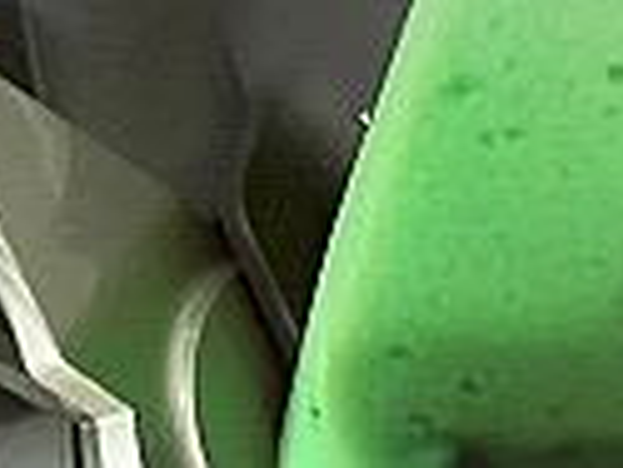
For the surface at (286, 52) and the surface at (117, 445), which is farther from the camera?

The surface at (286, 52) is further.

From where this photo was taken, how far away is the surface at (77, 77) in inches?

I'd say 12.1 inches.

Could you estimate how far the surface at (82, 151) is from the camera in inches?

Close to 6.0 inches.

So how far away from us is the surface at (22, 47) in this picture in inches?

Looks like 13.3 inches.

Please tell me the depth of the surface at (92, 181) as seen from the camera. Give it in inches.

I'd estimate 5.7 inches.

